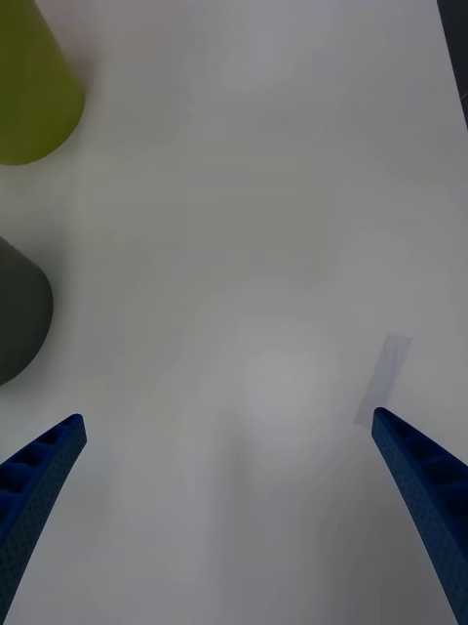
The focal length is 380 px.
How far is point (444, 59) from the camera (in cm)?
39.3
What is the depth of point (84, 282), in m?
0.403
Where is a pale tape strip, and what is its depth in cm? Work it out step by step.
Pixel: (382, 381)
Edge pixels: (364, 427), (400, 336)
Apparent span = √((400 - 364)² + (427 - 336)²) = 98 px
True span ≈ 8.2 cm
Distance = focal length · true span / apparent span = 380 · 8.2 / 98 = 31.8 cm
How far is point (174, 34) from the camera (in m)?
0.482
